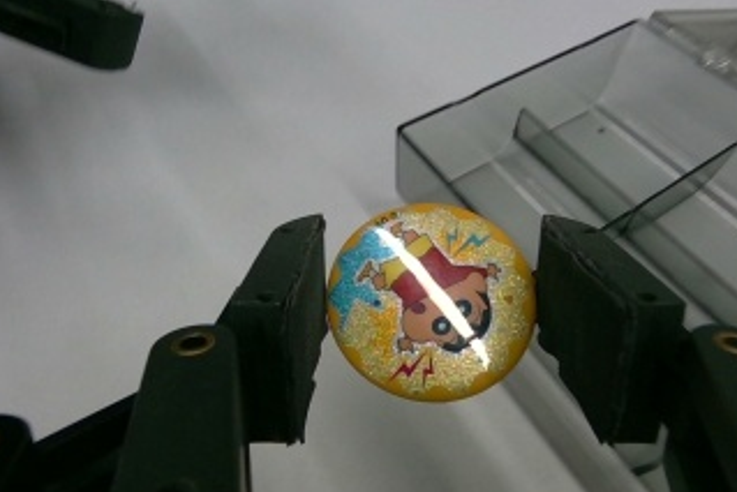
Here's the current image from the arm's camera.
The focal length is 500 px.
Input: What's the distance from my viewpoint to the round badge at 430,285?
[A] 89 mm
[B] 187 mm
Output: [A]
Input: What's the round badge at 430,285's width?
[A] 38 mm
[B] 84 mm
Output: [A]
